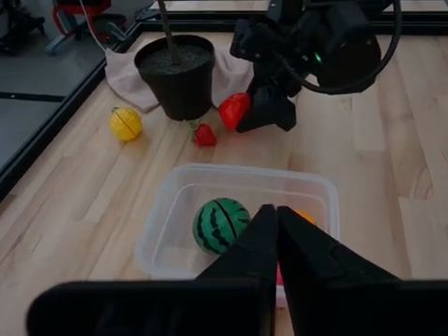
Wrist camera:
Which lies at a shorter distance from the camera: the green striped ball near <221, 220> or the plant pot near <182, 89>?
green striped ball
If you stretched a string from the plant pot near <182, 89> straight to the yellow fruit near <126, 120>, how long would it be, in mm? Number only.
99
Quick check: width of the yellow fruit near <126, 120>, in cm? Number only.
4.6
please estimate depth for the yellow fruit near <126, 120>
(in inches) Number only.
17.9
